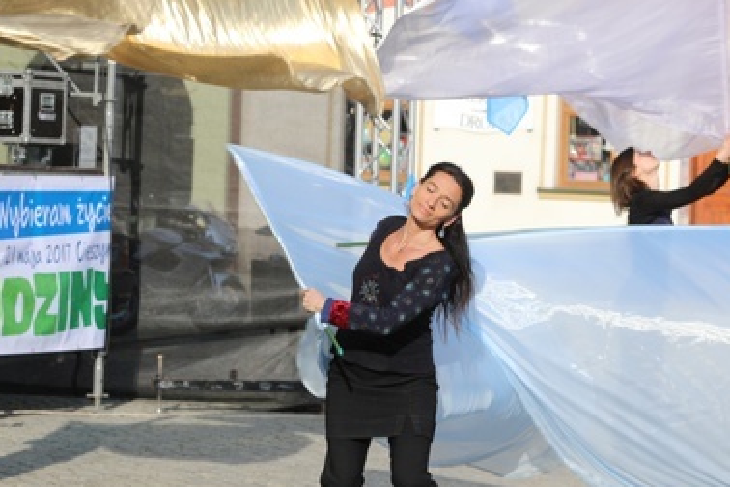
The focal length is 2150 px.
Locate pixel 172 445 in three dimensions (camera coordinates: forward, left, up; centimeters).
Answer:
(1289, 115, -121)

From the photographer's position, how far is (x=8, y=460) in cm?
1184

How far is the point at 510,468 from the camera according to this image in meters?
8.88

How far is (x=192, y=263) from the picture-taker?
51.2 feet

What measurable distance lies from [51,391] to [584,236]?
7.10m

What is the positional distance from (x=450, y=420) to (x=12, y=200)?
5.93 meters

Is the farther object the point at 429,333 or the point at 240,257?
the point at 240,257

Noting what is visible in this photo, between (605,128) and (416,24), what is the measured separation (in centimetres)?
104

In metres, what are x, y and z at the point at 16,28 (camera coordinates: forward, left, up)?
(8.53, 1.40, 0.86)

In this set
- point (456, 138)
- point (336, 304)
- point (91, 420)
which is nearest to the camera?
point (336, 304)

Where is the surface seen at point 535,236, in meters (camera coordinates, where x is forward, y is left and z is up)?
(8.99, -0.71, 0.03)

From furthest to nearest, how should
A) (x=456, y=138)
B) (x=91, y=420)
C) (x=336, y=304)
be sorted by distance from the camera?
(x=456, y=138) → (x=91, y=420) → (x=336, y=304)

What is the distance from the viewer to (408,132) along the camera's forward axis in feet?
53.0

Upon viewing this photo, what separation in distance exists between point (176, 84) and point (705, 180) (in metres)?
5.85

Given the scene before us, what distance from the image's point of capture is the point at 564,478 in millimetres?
11972

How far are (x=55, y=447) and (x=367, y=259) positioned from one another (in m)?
4.96

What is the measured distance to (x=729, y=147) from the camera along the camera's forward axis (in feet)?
30.2

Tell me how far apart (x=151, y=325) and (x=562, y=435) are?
7.21m

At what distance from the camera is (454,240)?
26.6ft

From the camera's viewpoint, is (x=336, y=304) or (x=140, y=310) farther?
(x=140, y=310)

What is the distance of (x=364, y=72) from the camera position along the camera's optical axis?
9018 mm

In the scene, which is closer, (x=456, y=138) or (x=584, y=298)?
(x=584, y=298)

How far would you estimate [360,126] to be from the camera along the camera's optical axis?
15.4 meters
